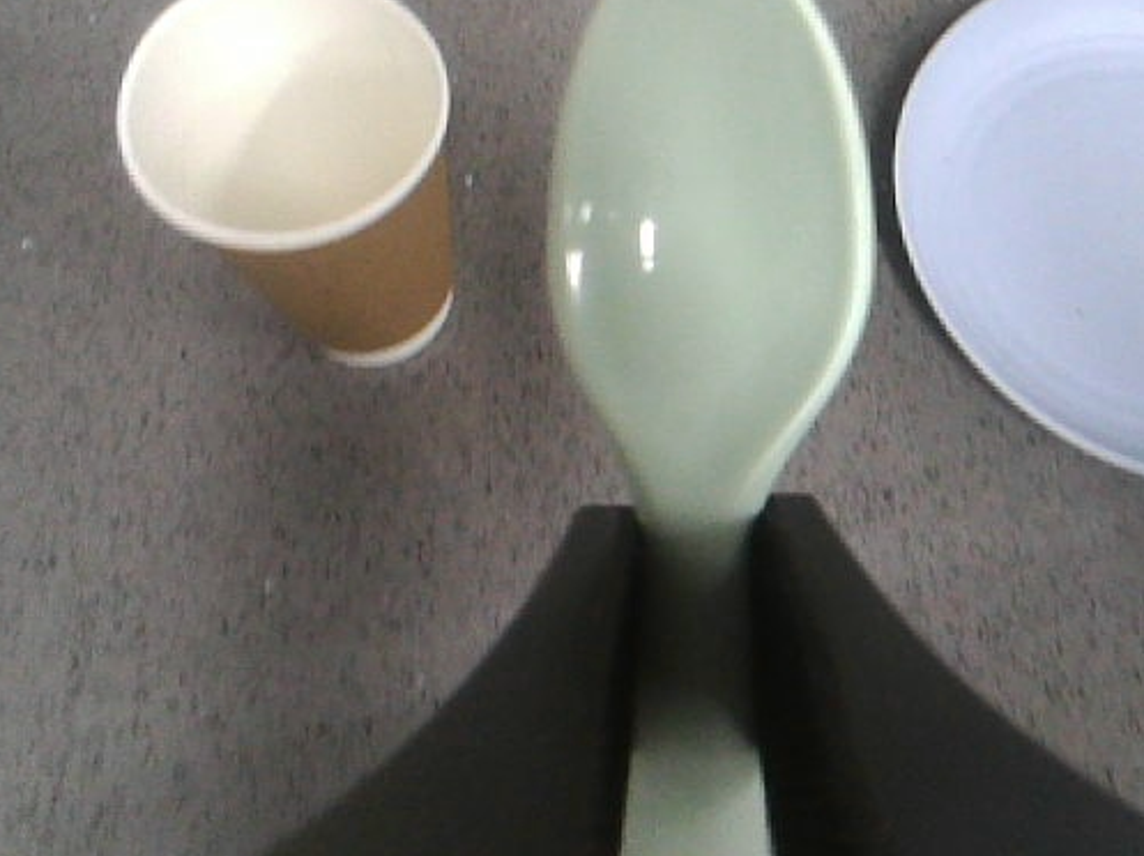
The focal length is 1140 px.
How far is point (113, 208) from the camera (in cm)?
43.6
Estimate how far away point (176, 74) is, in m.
0.330
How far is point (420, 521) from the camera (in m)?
0.392
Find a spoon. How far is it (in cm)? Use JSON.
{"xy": [707, 208], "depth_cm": 12.2}
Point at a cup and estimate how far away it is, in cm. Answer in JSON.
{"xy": [284, 100], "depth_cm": 37.0}
